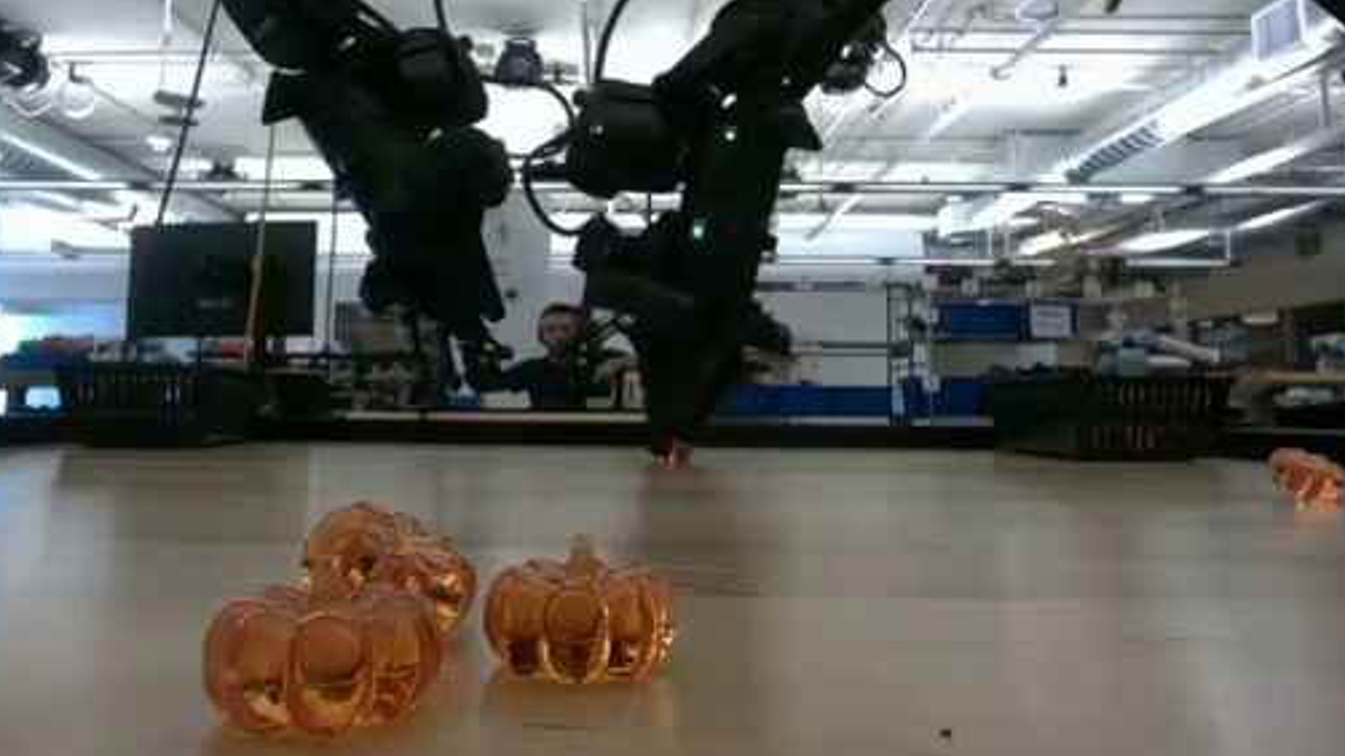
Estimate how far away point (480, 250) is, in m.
0.56
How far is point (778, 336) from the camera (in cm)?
57.2
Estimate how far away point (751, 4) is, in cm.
51.1
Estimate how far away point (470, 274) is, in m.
0.55
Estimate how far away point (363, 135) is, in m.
0.57
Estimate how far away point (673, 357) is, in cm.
51.9
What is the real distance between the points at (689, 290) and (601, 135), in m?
0.13
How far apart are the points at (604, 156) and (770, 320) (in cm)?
15.2
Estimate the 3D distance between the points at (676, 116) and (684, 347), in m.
0.15
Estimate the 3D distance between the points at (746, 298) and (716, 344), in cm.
4.4
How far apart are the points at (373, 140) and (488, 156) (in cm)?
9.9
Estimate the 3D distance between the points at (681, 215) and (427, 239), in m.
0.16
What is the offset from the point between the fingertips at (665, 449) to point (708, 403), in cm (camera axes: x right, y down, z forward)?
2.7, -2.8, 0.3
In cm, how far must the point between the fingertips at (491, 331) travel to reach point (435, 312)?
4.4
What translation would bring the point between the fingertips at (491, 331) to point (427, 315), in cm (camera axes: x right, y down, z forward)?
-4.6, -1.0, 1.9
